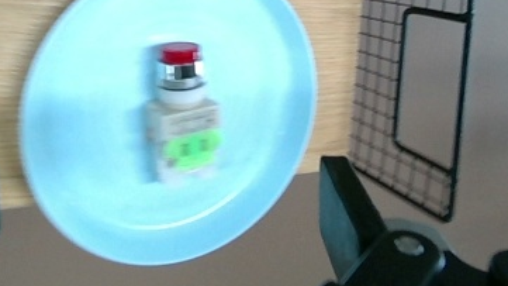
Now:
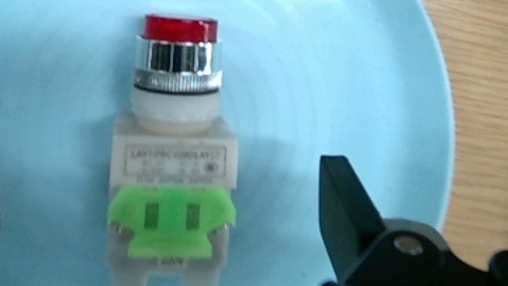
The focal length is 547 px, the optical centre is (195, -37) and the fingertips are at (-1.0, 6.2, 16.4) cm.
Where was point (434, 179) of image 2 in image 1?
[306, 95]
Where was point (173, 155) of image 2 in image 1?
[191, 119]
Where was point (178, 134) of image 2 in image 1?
[191, 108]
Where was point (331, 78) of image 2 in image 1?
[253, 57]
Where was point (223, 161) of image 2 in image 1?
[215, 116]
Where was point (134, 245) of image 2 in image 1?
[178, 165]
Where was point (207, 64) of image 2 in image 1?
[198, 71]
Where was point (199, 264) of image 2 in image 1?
[208, 165]
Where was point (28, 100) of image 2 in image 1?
[95, 105]
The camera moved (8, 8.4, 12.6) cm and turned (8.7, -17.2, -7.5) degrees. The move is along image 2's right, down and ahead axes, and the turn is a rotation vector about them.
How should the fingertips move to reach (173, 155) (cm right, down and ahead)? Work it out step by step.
In image 1: (191, 119)
Lens distortion: small
With the camera's turn undone = (191, 119) rotated by (-8.7, 17.2, 7.5) degrees = (336, 232)
Parallax in x = 336 - 173 = 163 px
Pixels from centre = 336 - 195 = 141 px
Depth = (focal length × move right - pixels from centre × move ahead) / parallax = (547 × 8 - 141 × 12.6) / 163 = (4376 - 1776.6) / 163 = 2599.4 / 163 = 15.9 cm
Right of the camera = (x - centre x) × depth / focal length = (173 - 195) × 15.9 / 547 = -0.6 cm
Down from the camera = (y - centre y) × depth / focal length = (155 - (-37)) × 15.9 / 547 = 5.6 cm
From the fingertips = (right, down, depth) - fingertips = (-0.6, 5.6, 15.9) - (-1.0, 6.2, 16.4) = (0.4, -0.6, -0.5) cm
Between the fingers? yes
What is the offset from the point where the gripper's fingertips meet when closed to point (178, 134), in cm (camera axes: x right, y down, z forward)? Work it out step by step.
In image 1: (191, 108)
Lens distortion: small
With the camera's turn undone = (191, 108) rotated by (-8.7, 17.2, 7.5) degrees = (337, 219)
Parallax in x = 337 - 178 = 159 px
Pixels from centre = 337 - 195 = 142 px
Depth = (focal length × move right - pixels from centre × move ahead) / parallax = (547 × 8 - 142 × 12.6) / 159 = (4376 - 1789.2) / 159 = 2586.8 / 159 = 16.3 cm
Right of the camera = (x - centre x) × depth / focal length = (178 - 195) × 16.3 / 547 = -0.5 cm
Down from the camera = (y - centre y) × depth / focal length = (134 - (-37)) × 16.3 / 547 = 5.1 cm
From the fingertips = (right, down, depth) - fingertips = (-0.5, 5.1, 16.3) - (-1.0, 6.2, 16.4) = (0.5, -1.1, -0.1) cm
Between the fingers? maybe
